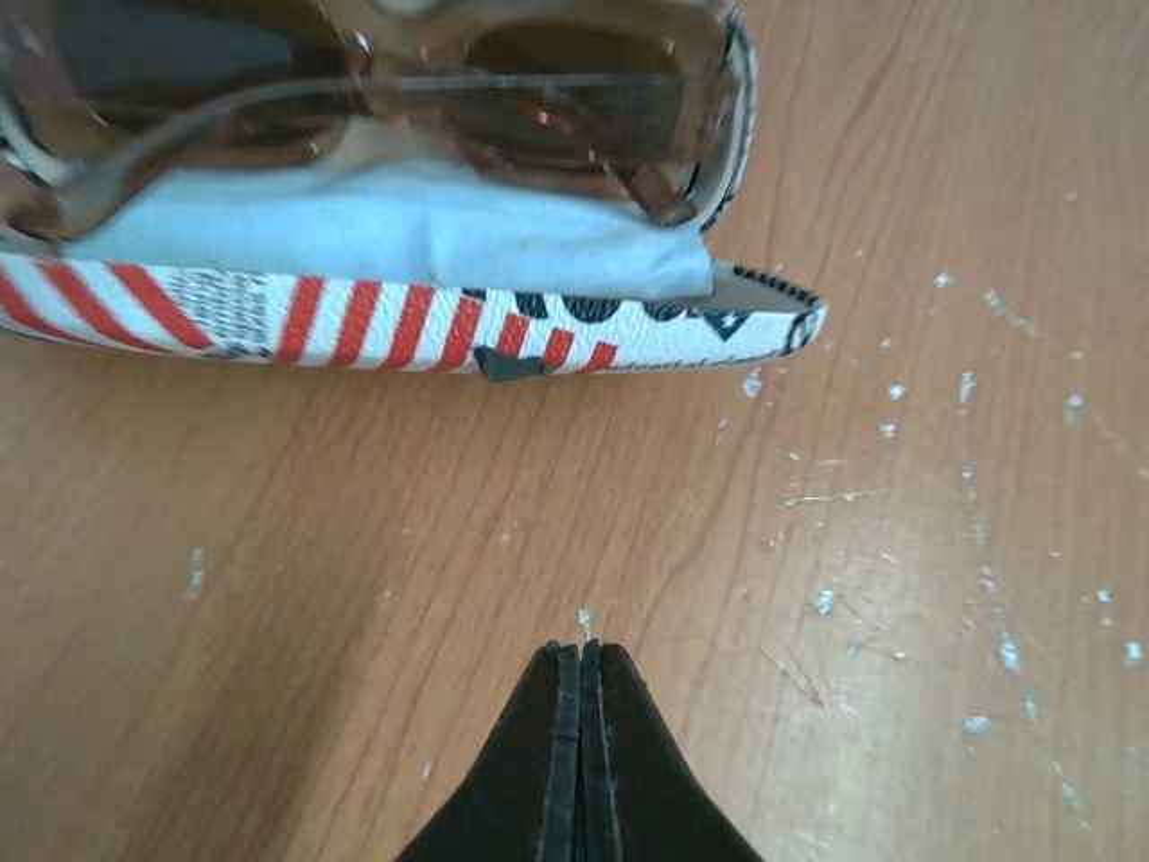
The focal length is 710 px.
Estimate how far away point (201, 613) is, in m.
0.133
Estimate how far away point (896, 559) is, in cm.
17.5
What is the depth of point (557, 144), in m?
0.154
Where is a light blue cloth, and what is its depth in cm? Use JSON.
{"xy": [428, 223], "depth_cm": 15.2}
